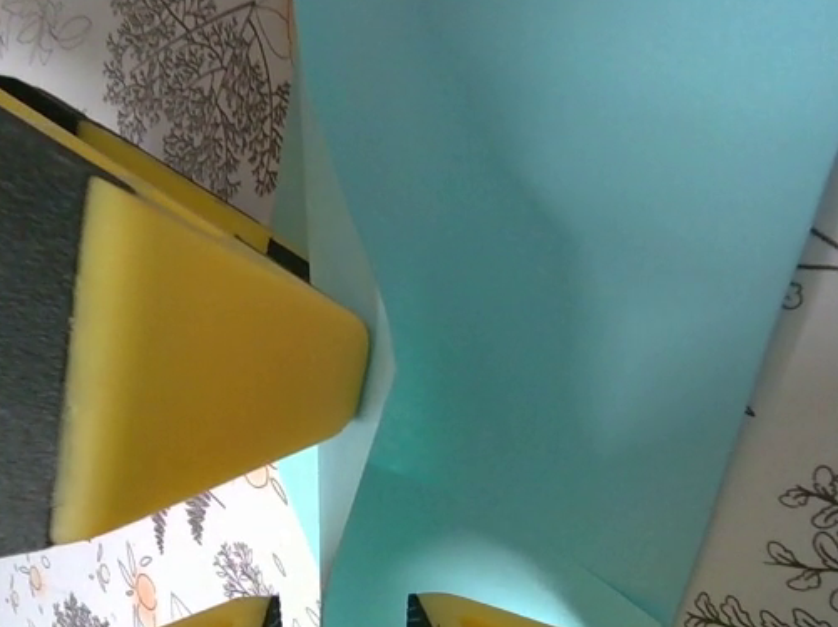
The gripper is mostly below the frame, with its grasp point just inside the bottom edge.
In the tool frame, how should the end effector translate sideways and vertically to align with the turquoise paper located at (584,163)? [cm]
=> right by 3.4 cm and up by 6.0 cm
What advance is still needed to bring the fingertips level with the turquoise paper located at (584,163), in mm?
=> about 26 mm
